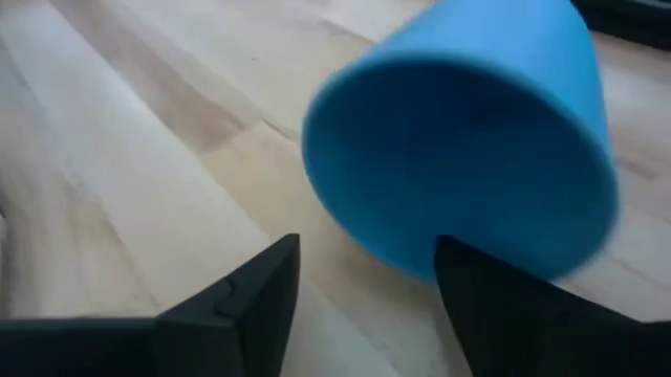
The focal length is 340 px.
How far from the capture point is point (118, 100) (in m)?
0.187

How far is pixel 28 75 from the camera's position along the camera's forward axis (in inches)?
8.42

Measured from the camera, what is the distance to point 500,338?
71mm

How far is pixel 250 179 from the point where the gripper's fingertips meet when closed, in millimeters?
62

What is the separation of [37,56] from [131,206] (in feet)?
0.591

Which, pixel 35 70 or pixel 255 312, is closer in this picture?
pixel 255 312

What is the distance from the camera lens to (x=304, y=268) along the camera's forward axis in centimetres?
11.5

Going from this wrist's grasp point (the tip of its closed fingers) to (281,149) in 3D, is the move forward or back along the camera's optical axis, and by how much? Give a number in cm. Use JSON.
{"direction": "forward", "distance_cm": 4.3}

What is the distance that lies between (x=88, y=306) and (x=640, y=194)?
0.198 metres

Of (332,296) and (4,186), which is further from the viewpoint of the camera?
(4,186)

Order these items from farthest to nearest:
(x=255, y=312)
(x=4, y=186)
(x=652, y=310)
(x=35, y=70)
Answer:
(x=35, y=70), (x=4, y=186), (x=652, y=310), (x=255, y=312)

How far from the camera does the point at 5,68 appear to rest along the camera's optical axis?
22.2cm

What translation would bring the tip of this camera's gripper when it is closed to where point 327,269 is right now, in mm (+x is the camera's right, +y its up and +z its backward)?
(-14, -8, -5)

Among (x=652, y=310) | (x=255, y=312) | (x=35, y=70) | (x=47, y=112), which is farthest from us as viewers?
(x=35, y=70)

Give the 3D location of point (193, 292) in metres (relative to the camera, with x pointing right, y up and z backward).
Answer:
(-0.048, -0.034, -0.113)

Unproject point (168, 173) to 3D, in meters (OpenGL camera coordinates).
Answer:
(-0.074, 0.008, -0.149)

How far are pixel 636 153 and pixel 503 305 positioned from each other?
4.45 inches

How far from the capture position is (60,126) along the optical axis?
17.8 centimetres

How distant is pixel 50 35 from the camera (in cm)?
24.9

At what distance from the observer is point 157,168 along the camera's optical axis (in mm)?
151

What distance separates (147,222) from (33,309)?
0.044m

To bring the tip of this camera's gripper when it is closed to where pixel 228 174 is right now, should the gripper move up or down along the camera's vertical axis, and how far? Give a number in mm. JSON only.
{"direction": "up", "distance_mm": 25}

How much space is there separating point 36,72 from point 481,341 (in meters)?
0.287

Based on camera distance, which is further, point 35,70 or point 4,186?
point 35,70

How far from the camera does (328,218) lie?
12.7 cm

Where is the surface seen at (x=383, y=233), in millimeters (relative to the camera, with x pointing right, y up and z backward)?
(14, -13, -103)

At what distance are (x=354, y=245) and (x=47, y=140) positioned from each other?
0.549ft
